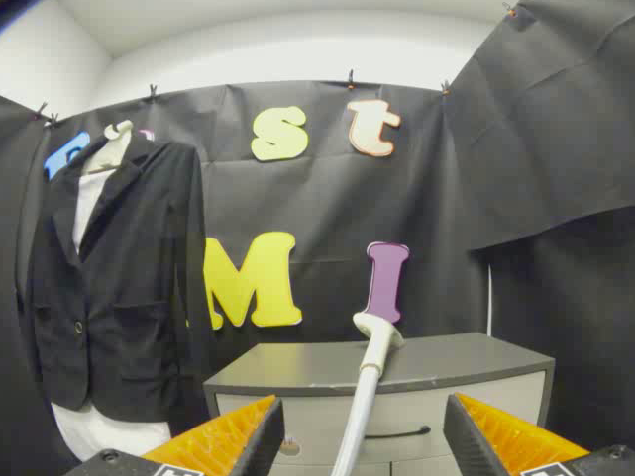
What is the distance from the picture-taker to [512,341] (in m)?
0.728

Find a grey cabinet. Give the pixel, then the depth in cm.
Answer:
[419, 365], 43.7 cm

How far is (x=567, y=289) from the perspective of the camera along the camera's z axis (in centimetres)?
53.5

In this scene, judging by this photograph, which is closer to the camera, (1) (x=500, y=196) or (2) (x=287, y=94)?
(1) (x=500, y=196)

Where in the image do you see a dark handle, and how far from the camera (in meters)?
[399, 432], 0.352 meters

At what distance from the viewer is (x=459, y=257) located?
0.924 meters

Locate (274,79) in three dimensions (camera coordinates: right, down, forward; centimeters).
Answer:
(-19.7, -73.3, 112.4)

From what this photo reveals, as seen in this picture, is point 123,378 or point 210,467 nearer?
point 210,467

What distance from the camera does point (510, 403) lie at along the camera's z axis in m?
0.342

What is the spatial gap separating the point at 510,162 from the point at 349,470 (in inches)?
33.01

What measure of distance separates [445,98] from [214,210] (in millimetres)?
970

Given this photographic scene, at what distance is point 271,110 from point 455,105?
2.169 ft

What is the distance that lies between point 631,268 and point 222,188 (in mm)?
1113

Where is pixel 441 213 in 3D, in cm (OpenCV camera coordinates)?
(39.2, -9.9, 96.9)

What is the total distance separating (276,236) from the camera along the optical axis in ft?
3.217

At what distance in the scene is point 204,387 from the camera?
40.4 cm

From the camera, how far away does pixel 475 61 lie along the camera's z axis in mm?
810

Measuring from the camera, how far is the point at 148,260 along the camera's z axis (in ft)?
1.764

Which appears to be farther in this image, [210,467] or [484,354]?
[484,354]

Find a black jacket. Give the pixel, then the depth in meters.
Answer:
[122,281], 0.515 meters
